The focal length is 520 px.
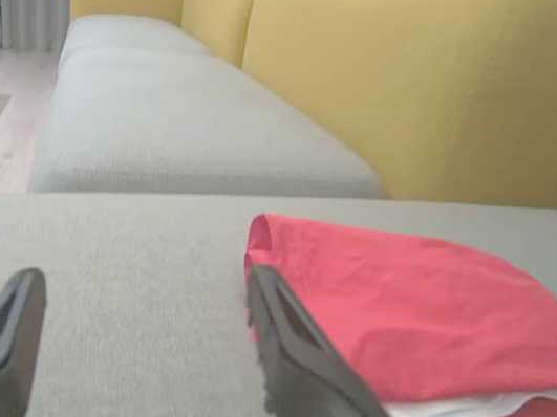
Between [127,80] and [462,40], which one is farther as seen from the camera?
[127,80]

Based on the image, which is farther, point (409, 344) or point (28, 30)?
point (28, 30)

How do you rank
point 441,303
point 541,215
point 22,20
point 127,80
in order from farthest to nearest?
point 22,20 > point 127,80 > point 541,215 > point 441,303

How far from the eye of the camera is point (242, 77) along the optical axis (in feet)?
4.506

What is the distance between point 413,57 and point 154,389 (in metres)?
0.754

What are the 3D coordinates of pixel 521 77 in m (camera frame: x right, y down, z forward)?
(0.325, -0.182, 0.804)

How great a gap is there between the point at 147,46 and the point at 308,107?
71.9 cm

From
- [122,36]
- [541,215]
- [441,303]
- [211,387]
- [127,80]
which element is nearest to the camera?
[211,387]

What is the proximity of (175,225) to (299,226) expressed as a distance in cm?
15.0

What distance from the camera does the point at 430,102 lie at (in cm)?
85.8

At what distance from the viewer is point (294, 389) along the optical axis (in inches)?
3.21

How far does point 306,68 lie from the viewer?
1.265 m

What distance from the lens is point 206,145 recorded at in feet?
2.678

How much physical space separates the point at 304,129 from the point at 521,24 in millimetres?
370

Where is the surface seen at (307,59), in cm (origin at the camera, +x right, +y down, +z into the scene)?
(6.4, -35.0, 125.8)

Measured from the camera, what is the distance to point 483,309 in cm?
37.4

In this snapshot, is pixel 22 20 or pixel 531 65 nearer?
pixel 531 65

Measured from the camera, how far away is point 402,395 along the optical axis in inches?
12.20

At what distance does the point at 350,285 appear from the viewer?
36.7cm

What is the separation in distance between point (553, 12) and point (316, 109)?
510 mm

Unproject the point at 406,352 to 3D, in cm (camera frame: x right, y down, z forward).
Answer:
(7.1, 8.3, 32.5)

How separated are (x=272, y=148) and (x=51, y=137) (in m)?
0.360

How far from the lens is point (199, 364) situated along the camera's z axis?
1.066ft
